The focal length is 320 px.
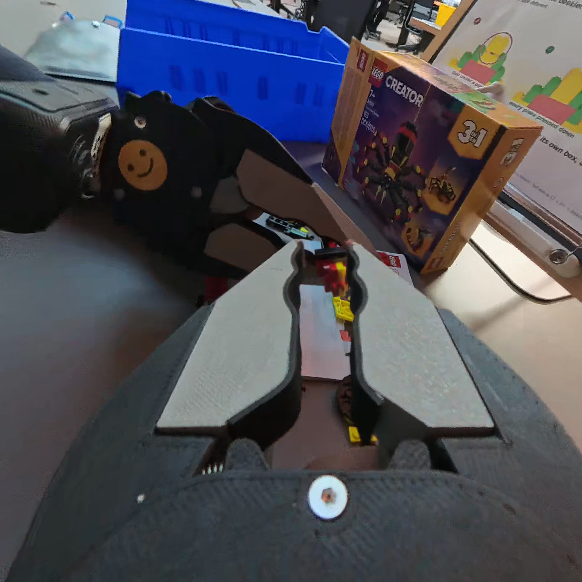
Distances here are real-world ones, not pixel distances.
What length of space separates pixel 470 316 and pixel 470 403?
9.21 inches

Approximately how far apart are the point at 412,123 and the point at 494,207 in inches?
3.94

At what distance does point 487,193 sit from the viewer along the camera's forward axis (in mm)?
234

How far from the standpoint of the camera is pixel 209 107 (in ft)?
0.549

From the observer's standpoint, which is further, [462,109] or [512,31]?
[512,31]

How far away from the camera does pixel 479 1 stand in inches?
11.57

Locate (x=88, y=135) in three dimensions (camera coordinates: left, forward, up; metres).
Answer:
(0.079, 0.134, 0.062)

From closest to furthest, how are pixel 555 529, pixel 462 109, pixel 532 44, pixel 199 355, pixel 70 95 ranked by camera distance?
pixel 555 529
pixel 199 355
pixel 70 95
pixel 462 109
pixel 532 44

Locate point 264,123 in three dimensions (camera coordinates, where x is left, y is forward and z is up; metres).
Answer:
(0.032, 0.404, 0.212)

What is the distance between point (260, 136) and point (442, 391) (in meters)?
0.153

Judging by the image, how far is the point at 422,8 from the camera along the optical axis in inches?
148.47

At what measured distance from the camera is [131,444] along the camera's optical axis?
0.066 meters

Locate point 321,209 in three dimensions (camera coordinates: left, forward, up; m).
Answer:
(-0.018, 0.181, 0.047)

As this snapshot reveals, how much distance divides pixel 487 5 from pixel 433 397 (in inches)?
16.31

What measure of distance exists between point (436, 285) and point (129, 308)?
0.816ft

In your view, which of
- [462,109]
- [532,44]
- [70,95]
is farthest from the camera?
[532,44]

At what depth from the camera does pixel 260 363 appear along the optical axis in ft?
0.260

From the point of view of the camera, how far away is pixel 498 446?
0.058 m

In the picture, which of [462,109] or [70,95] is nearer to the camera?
[70,95]

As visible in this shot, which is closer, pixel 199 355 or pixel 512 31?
pixel 199 355

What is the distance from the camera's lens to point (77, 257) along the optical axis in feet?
0.823

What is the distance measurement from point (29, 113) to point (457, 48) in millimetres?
383

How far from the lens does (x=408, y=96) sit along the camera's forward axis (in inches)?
9.89
